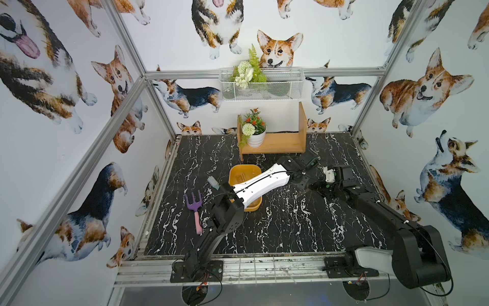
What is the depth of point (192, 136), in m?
1.25
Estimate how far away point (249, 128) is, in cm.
94.1
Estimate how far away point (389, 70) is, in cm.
92.6
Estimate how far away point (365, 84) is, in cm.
103.0
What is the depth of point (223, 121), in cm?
119.5
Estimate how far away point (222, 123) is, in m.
1.19
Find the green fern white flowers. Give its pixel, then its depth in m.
(246, 72), 0.807 m
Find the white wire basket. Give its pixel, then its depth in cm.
(281, 84), 86.2 cm
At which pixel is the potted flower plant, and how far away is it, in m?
(254, 127), 0.960 m
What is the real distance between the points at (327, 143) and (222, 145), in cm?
65.7
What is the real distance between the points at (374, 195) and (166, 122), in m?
1.11
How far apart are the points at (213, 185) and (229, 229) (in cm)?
48.2
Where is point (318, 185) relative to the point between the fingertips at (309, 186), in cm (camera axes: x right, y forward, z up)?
0.7, -10.8, 2.2
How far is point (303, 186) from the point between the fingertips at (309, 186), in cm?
14.0
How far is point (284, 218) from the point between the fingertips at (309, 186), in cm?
19.0
